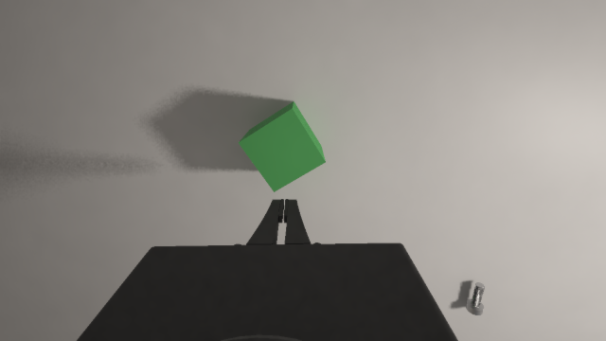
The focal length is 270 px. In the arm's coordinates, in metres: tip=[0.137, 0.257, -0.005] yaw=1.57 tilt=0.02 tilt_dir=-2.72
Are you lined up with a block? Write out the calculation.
Block: at (283, 147)
Going straight down, the gripper lands at: (288, 168)
Gap right in the picture ≈ -0.001 m
Gap up in the picture ≈ 0.031 m
Picture right, in the arm's axes = (cos(yaw), sin(yaw)) = (cos(1.57), sin(1.57)) = (0.001, 1.000)
Picture up, in the arm's axes = (-sin(yaw), cos(yaw)) = (-1.000, 0.001)
Move = gap right × picture right + gap up × picture up = -0.001 × (0.001, 1.000) + 0.031 × (-1.000, 0.001) = (-0.031, -0.001) m
New position = tip + move = (0.137, 0.257) + (-0.031, -0.001) = (0.106, 0.256) m
Length of the move = √((-0.031)² + (-0.001)²) = 0.031 m
Lined up (within 0.02 m)? 0.031 ≥ 0.02, so no
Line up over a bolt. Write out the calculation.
Bolt: at (475, 300)
Going straight down, the gripper lands at: (288, 168)
Gap right in the picture ≈ 0.184 m
Gap up in the picture ≈ -0.141 m
Picture right, in the arm's axes = (cos(yaw), sin(yaw)) = (cos(1.57), sin(1.57)) = (0.001, 1.000)
Picture up, in the arm's axes = (-sin(yaw), cos(yaw)) = (-1.000, 0.001)
Move = gap right × picture right + gap up × picture up = 0.184 × (0.001, 1.000) + (-0.141) × (-1.000, 0.001) = (0.141, 0.184) m
New position = tip + move = (0.137, 0.257) + (0.141, 0.184) = (0.278, 0.441) m
Length of the move = √(0.141² + 0.184²) = 0.232 m
Lined up already (within 0.02 m)? 0.232 ≥ 0.02, so no
